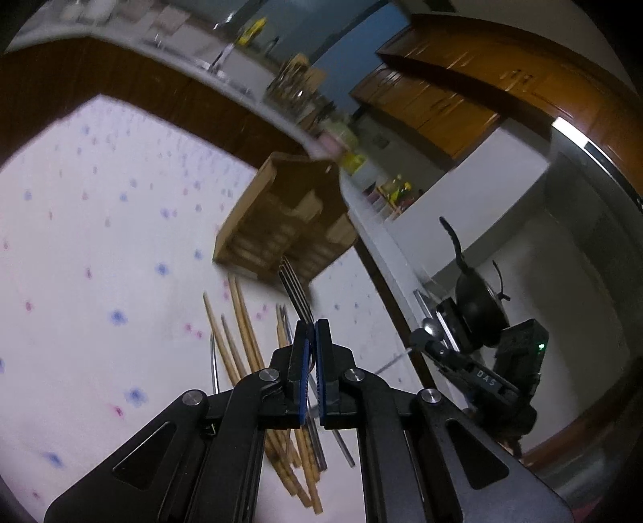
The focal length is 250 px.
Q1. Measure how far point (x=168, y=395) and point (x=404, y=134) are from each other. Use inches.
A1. Straight-line distance, point (x=168, y=395) to point (x=404, y=134): 66.8 in.

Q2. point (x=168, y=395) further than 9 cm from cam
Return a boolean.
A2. True

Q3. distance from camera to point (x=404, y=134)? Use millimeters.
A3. Point (x=404, y=134) appears at a camera distance of 1364 mm.

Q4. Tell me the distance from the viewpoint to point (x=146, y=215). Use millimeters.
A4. Seen from the camera, point (x=146, y=215) lies at a depth of 266 mm.

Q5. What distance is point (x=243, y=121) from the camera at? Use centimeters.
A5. The range from the camera to point (x=243, y=121) is 109.6 cm.

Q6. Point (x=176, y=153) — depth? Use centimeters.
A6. In camera coordinates, point (x=176, y=153) has a depth of 39.9 cm.

